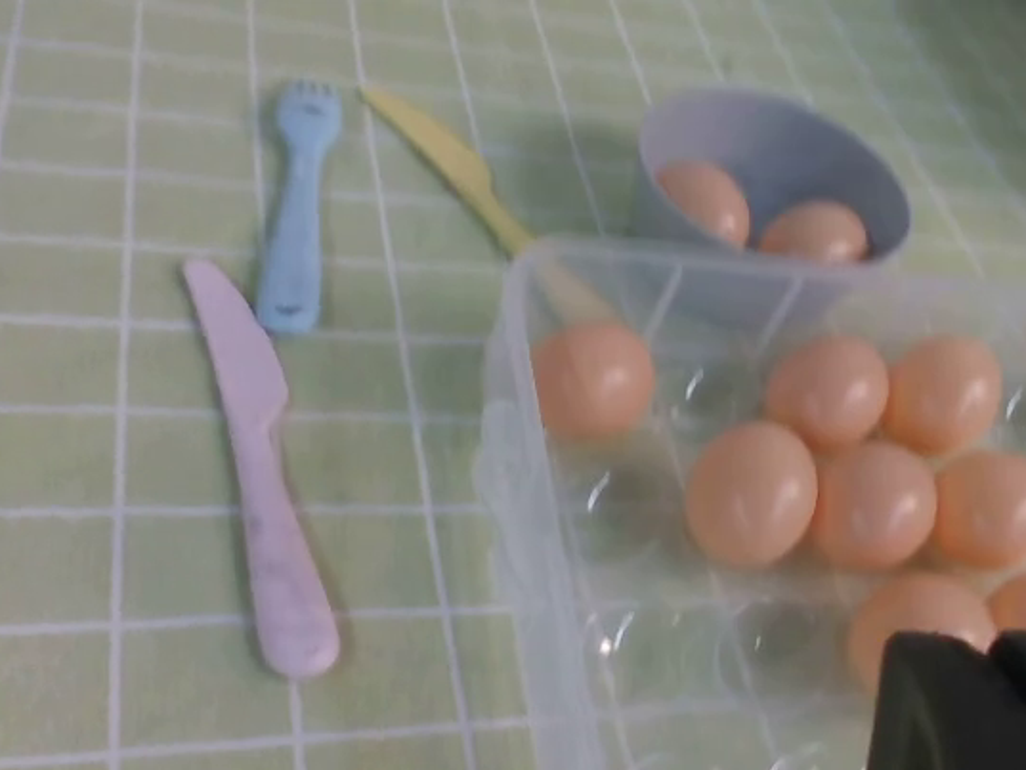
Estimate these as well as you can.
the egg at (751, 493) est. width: 4.1 cm
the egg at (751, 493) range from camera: 36.4 cm
